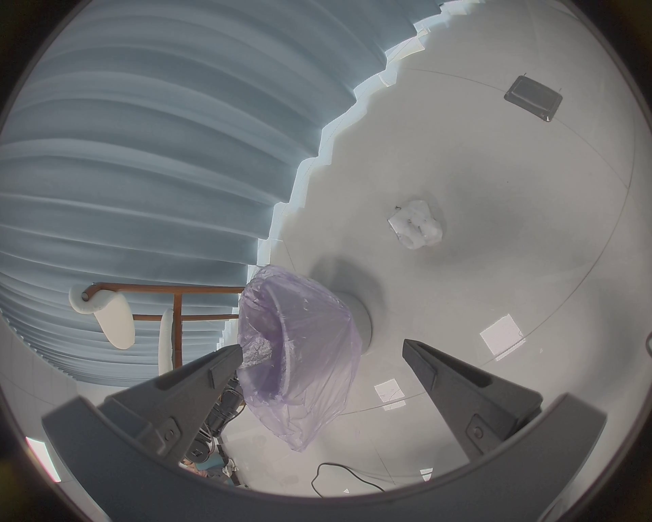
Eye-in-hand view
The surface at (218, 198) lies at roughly 60.4 cm from the camera.
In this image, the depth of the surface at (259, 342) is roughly 31.1 cm.
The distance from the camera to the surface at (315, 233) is 58.7 cm.
